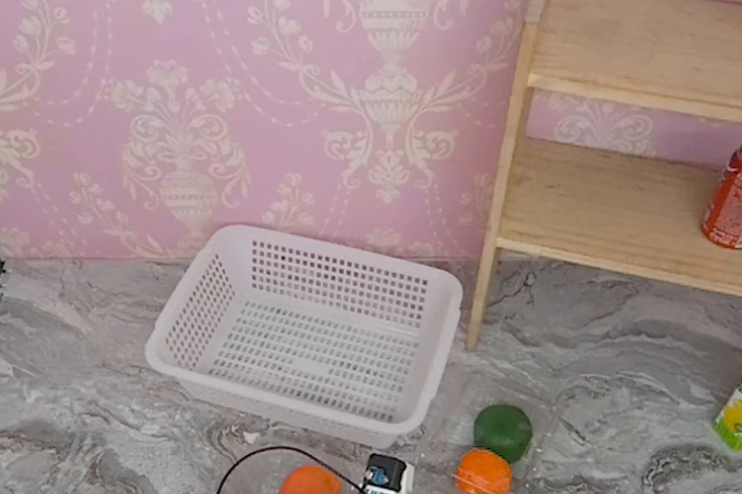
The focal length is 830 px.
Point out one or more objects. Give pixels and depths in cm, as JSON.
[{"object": "white plastic basket", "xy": [283, 324], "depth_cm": 114.7}]
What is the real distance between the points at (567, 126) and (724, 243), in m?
0.263
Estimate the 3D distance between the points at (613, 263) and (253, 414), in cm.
47.5
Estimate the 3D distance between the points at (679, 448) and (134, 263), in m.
0.803
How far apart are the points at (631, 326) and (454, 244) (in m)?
0.279
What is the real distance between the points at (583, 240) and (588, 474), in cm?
28.4
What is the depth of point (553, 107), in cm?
105.8
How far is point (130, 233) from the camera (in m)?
1.225
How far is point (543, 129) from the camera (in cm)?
108.2
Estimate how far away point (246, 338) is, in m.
1.133
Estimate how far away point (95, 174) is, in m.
1.146
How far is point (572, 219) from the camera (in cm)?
98.5
